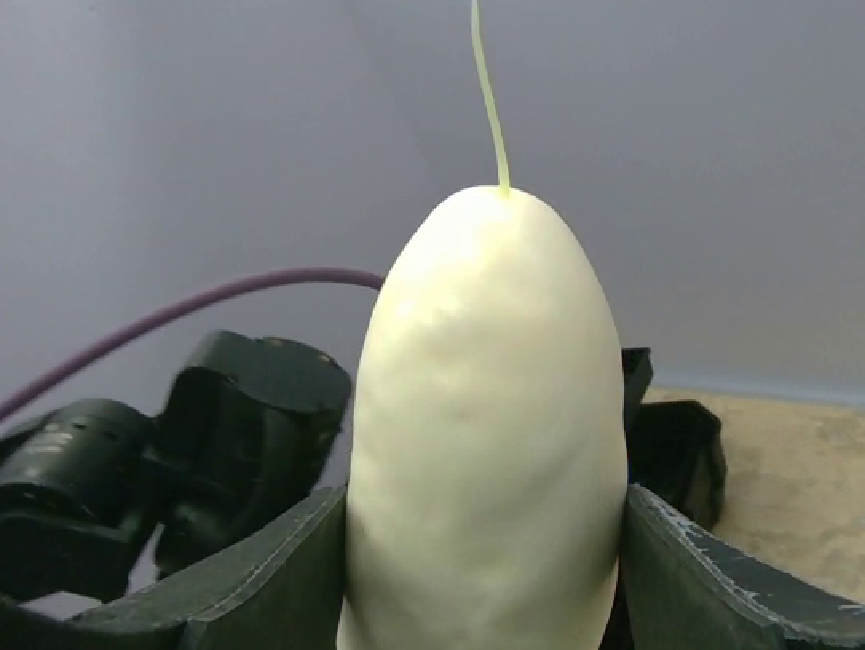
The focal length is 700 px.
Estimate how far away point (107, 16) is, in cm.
72.5
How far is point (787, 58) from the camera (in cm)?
57.8
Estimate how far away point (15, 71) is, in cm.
67.5
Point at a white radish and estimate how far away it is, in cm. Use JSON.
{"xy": [487, 470], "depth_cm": 11.3}
